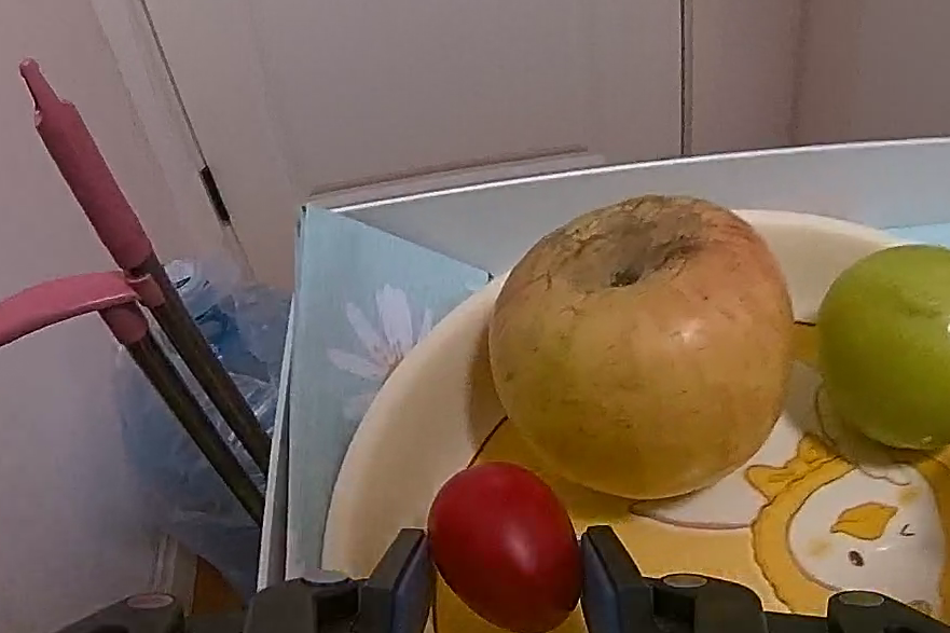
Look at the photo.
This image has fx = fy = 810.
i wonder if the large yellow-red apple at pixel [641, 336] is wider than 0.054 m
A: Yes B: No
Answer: A
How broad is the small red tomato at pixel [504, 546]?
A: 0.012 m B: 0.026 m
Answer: B
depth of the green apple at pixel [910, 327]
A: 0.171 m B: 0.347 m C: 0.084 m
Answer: A
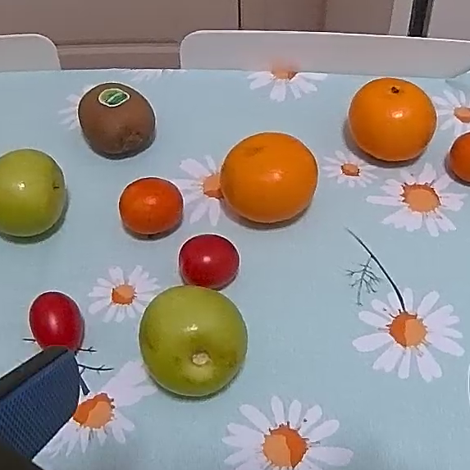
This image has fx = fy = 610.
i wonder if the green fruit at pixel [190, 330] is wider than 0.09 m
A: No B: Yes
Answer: A
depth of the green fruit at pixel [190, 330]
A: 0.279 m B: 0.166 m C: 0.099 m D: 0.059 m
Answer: A
